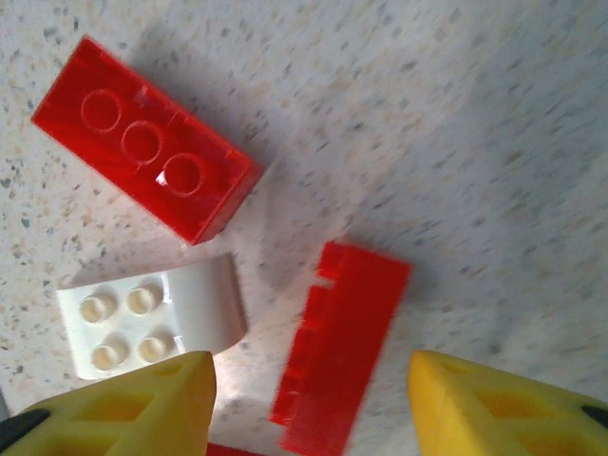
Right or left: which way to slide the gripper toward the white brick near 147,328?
The answer is left.

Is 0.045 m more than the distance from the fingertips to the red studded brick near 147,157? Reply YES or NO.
NO

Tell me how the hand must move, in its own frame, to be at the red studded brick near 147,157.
Move the gripper 2.0 in to the left, 1.6 in up and 1.8 in forward.

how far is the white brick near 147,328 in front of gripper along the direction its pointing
About 1.0 in, forward only.

